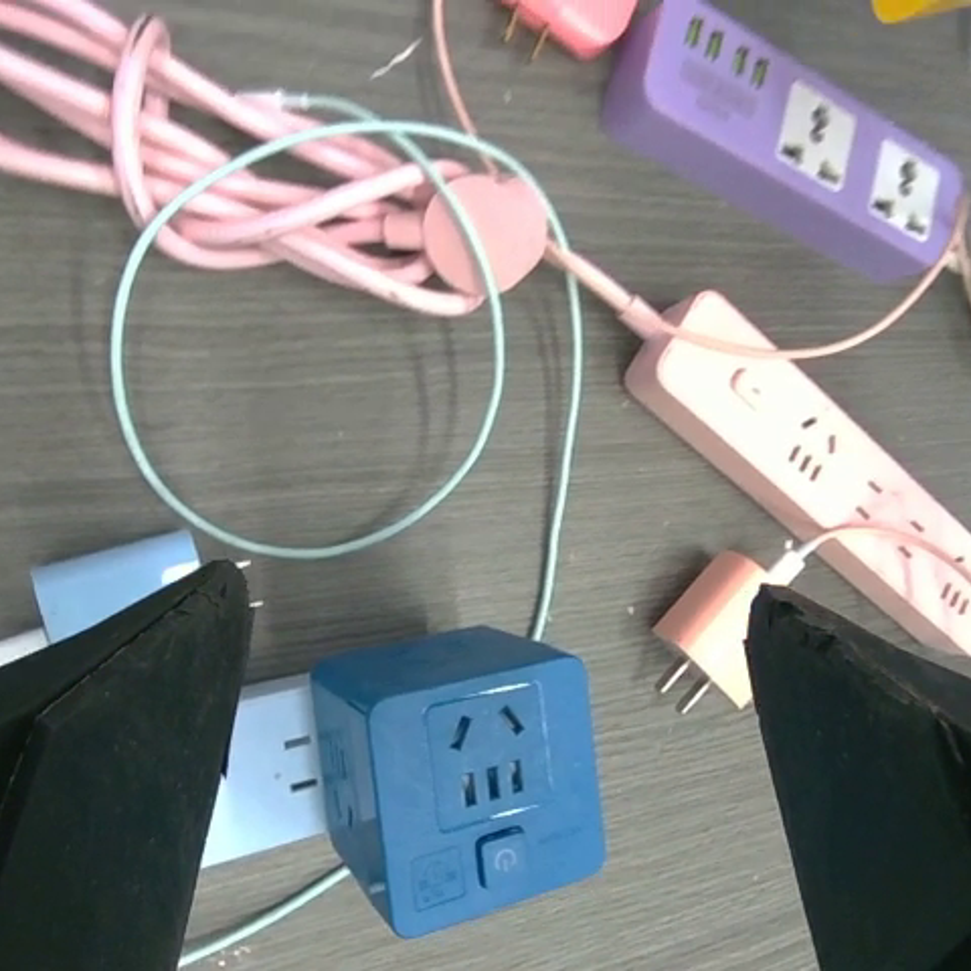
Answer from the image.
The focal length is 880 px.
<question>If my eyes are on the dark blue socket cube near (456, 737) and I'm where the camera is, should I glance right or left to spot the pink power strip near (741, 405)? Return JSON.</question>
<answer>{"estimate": "right"}</answer>
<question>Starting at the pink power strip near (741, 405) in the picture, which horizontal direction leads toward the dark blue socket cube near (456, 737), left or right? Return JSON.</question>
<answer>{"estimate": "left"}</answer>
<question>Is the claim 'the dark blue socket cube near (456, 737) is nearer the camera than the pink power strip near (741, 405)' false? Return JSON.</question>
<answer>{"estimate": "no"}</answer>
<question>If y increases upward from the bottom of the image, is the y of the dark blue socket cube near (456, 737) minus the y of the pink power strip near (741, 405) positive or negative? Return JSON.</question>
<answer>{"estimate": "negative"}</answer>
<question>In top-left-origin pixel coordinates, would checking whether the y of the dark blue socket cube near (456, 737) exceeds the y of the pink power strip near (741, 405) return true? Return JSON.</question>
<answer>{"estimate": "yes"}</answer>
